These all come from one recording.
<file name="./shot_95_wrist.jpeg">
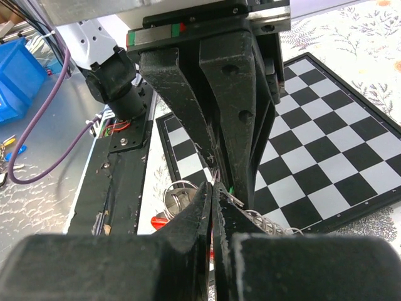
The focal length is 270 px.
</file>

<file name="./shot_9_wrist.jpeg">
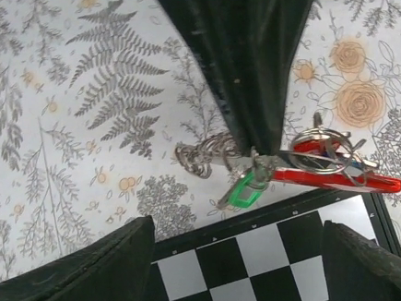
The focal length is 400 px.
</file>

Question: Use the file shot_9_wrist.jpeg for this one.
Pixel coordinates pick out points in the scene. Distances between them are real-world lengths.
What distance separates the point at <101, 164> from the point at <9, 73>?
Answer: 5.5 in

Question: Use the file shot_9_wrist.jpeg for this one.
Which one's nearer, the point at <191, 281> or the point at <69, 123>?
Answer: the point at <191, 281>

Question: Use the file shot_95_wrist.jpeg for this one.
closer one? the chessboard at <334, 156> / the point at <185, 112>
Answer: the point at <185, 112>

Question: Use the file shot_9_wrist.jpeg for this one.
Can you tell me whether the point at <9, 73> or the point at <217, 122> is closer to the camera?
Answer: the point at <217, 122>

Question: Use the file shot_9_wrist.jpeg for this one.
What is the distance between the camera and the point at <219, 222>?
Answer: 13.1 in

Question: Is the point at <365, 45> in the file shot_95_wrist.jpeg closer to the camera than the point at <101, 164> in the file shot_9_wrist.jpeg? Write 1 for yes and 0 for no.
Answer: 0

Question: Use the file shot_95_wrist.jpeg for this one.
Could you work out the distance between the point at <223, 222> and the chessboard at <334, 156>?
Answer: 12.3 in

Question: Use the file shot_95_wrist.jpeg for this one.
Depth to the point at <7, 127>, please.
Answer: 28.1 in

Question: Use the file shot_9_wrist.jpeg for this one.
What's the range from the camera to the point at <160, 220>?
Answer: 14.5 in

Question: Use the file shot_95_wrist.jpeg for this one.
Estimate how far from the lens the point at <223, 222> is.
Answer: 3.4 in

